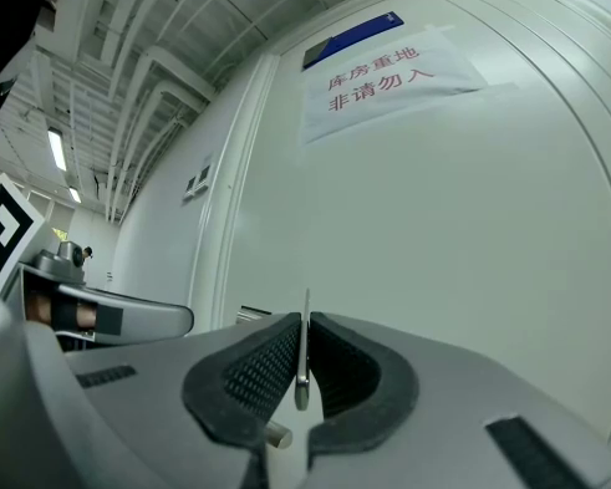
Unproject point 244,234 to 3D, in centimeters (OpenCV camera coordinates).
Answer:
(-11.5, -1.8, 34.5)

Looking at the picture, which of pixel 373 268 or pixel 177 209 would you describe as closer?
pixel 373 268

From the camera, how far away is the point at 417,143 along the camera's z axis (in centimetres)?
18.7

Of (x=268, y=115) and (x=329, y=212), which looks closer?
(x=329, y=212)

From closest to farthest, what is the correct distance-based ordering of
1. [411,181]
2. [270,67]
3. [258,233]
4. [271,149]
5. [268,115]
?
[411,181], [258,233], [271,149], [268,115], [270,67]

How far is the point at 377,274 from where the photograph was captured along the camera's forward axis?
0.192 m

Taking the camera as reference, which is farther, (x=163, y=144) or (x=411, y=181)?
(x=163, y=144)

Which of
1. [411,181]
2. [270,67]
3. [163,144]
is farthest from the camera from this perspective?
[163,144]

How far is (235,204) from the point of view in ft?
1.264

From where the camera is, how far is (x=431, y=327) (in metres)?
0.150

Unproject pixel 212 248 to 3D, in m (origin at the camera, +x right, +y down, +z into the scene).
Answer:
(-0.197, 0.010, 0.375)

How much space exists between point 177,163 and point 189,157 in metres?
0.257

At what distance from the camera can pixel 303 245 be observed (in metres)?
0.259

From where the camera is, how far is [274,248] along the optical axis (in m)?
0.291

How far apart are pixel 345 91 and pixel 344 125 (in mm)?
90

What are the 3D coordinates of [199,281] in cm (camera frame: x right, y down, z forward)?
(-22.1, 8.1, 36.5)

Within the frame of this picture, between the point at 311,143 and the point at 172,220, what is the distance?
65.6cm

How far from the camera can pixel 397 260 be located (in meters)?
0.182

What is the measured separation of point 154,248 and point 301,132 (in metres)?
0.855

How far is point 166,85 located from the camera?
29.59 inches

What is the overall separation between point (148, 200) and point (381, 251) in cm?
175.6

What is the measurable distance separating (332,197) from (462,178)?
0.515 ft

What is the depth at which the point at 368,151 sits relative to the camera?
226 mm
